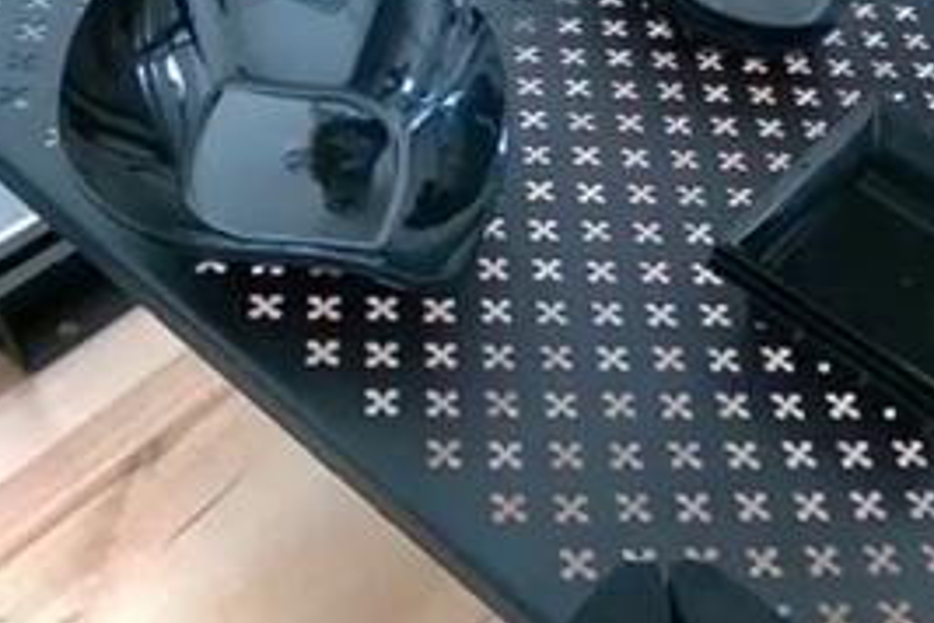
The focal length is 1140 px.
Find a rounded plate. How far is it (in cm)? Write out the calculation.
Location: (285, 96)
Edges: (68, 59), (505, 139)
Size in the image = sqrt((505 - 68)**2 + (139 - 59)**2) = 444 px
True size ~ 8.6 cm
Distance = focal length * true size / size in the image = 1140 * 8.6 / 444 = 22.1 cm
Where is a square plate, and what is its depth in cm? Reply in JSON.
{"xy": [907, 257], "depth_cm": 23.3}
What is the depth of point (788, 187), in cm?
22.9
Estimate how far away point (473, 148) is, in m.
0.217
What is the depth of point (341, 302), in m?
0.225
